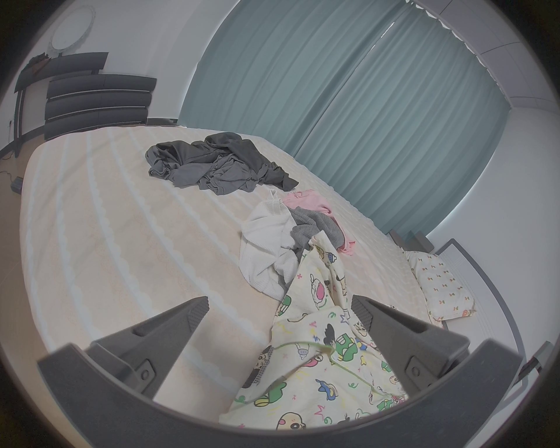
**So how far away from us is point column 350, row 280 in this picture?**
about 38.6 centimeters

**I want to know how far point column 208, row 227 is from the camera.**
about 27.5 centimeters

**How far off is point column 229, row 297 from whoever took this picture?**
about 20.5 centimeters

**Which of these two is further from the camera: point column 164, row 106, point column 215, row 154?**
point column 164, row 106

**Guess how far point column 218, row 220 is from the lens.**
about 30.2 centimeters

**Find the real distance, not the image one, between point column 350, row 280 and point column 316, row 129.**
about 129.5 centimeters

